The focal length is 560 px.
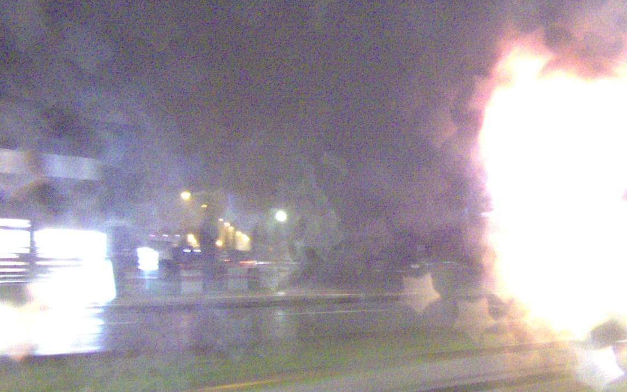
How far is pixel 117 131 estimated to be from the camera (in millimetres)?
27139

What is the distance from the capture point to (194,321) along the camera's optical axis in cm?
1031

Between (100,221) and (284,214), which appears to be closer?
(100,221)

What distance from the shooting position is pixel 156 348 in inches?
273

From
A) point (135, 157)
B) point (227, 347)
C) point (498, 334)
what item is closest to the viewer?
point (227, 347)

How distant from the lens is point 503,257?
5910 centimetres

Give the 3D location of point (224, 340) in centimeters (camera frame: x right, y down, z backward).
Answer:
(-120, 189, -744)

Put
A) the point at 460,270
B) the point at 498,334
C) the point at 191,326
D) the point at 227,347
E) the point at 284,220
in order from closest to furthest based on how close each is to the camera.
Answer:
the point at 227,347
the point at 498,334
the point at 191,326
the point at 284,220
the point at 460,270

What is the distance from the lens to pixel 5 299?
12536 mm

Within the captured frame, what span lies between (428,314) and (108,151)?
20.0m

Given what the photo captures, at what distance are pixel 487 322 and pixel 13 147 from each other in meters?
22.2

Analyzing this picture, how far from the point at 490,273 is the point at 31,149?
100ft

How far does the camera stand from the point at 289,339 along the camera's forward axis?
25.9ft

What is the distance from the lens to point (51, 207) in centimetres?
2511

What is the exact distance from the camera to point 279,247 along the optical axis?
30.7 metres

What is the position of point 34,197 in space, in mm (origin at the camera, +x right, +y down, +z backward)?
(-12196, 134, -24634)

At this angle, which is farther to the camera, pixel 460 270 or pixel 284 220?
pixel 460 270

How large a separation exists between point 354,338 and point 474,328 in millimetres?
2175

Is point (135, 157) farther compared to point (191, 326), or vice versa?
point (135, 157)

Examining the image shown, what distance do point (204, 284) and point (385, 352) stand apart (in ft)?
51.5

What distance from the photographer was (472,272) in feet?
138

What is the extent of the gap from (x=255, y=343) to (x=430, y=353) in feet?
7.78

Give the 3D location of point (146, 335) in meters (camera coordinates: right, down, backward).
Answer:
(-2.61, 2.11, -8.57)
